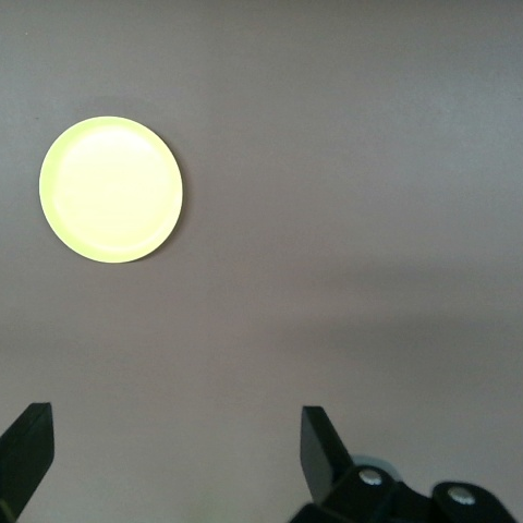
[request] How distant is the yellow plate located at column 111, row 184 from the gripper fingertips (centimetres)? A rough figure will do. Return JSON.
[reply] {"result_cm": 42}
